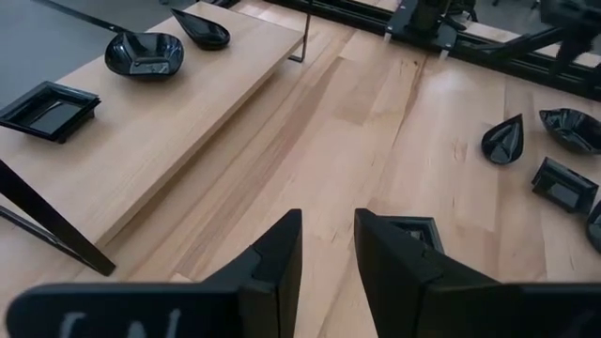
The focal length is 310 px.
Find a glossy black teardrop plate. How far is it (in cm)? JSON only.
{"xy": [503, 137], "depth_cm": 40.3}
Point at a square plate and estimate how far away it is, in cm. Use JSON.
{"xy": [49, 113], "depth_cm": 29.6}
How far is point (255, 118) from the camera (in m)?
0.403
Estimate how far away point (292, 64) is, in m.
0.492
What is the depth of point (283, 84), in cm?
45.7
